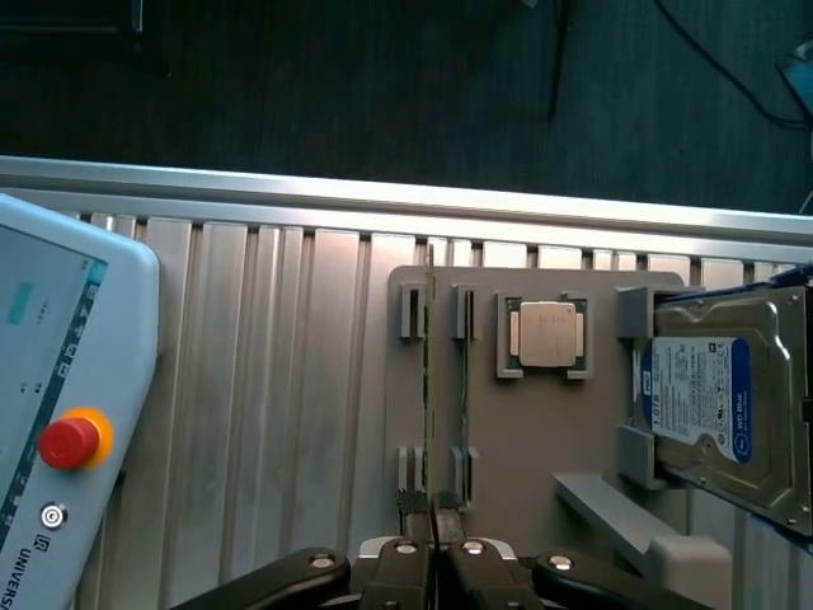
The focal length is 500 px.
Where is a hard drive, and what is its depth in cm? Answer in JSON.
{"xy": [712, 408], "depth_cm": 25.4}
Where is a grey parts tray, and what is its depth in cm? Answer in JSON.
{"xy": [521, 446], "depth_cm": 34.0}
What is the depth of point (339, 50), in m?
1.230
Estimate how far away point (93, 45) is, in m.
1.206
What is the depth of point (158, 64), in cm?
119.2
